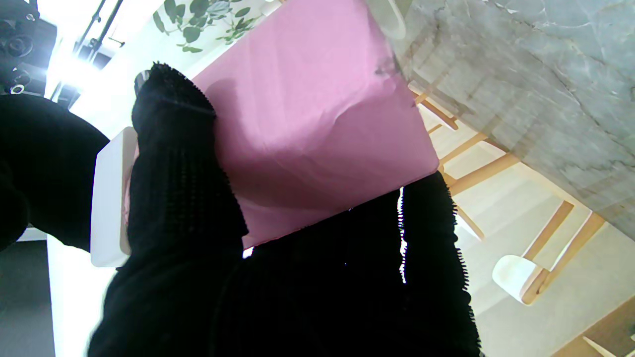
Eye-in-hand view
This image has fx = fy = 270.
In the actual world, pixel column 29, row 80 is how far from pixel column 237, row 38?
Around 74.7 cm.
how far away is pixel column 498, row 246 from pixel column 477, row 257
Around 2.9 cm.
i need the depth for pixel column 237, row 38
Around 83.8 cm.
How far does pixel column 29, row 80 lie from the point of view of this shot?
Around 19.1 cm.
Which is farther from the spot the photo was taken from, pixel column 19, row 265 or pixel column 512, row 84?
Pixel column 19, row 265.
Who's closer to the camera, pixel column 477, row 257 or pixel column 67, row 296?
Pixel column 477, row 257.
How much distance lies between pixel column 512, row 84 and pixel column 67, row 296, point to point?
Around 99.8 cm.
